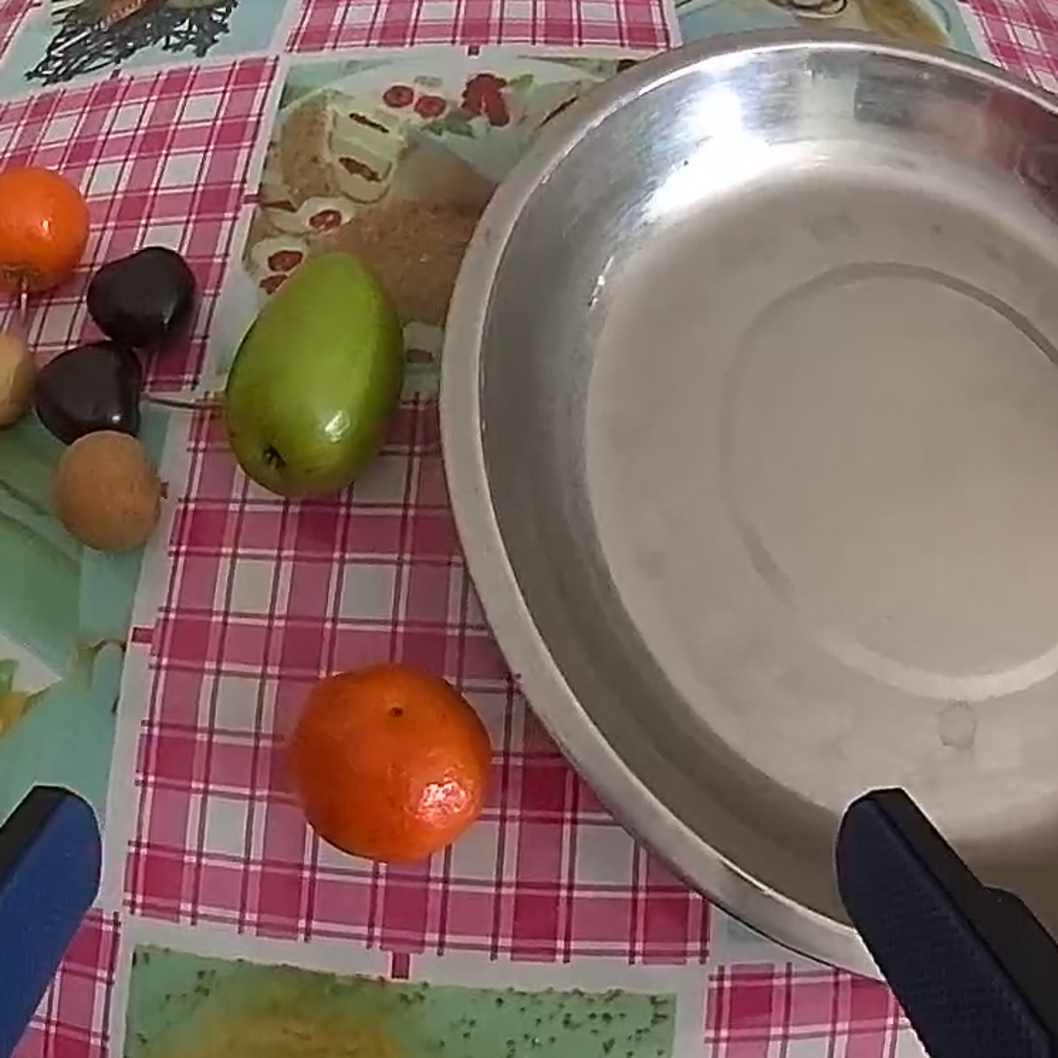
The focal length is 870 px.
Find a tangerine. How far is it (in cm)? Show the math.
Location: (392, 759)
Edge pixels: (290, 763), (490, 763)
Span in the image = 490 − 290 = 200 px
Physical span ≈ 3.5 cm
Depth = focal length × physical span / span in the image = 870 × 3.5 / 200 = 15.2 cm
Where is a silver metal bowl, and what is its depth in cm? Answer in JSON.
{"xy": [874, 438], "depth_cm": 18.8}
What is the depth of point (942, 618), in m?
0.174
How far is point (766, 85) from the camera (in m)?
0.196
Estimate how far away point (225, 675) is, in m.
0.180
